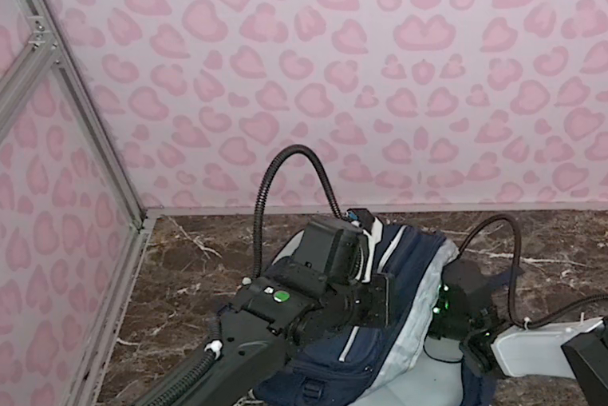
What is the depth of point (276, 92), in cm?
106.4
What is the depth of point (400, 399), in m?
0.939
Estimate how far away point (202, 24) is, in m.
0.965
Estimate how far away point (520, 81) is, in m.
1.057
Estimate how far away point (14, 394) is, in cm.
89.5
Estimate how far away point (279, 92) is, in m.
1.063
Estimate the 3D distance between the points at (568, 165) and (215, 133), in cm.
69.2
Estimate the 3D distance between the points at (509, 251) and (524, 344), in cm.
45.1
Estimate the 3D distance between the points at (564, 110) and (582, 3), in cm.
19.8
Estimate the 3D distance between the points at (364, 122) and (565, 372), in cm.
63.2
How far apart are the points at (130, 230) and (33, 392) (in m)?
0.423
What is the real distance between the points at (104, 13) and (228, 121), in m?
0.258
